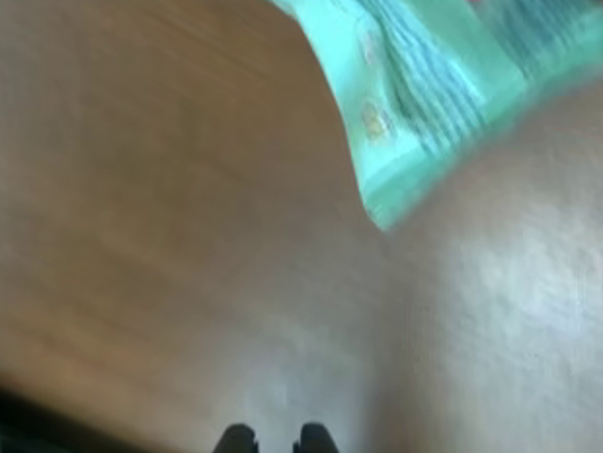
By my estimate, pixel (397,245) is 10 inches from the camera.
The actual distance between pixel (369,436) and pixel (242,344) is close to 3 inches.
Straight-line distance, pixel (397,245) to pixel (71,202): 5 inches.
Measured from the camera, pixel (242,344) is 12 inches away.
Pixel (369,436) sits 13 inches from the camera.
From the viewpoint of this photo, pixel (248,375) is 12 inches away.
Straight-line distance, pixel (79,241) to pixel (248,375): 4 inches.
Looking through the camera, pixel (18,422) is about 14 inches away.
